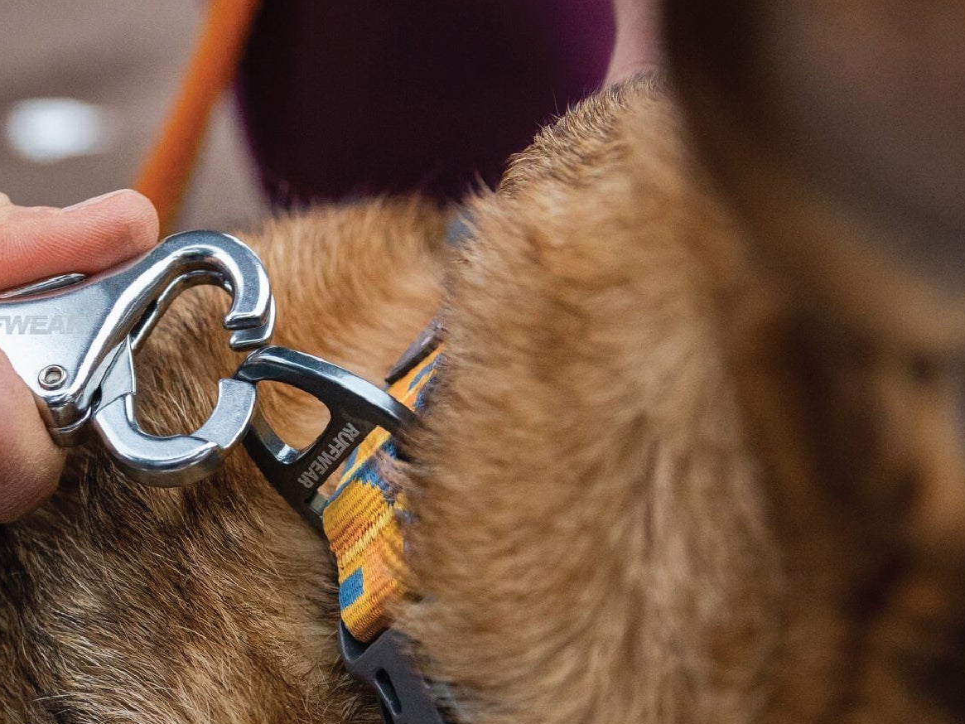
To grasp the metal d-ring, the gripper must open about 27 millimetres.
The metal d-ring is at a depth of 279 millimetres.
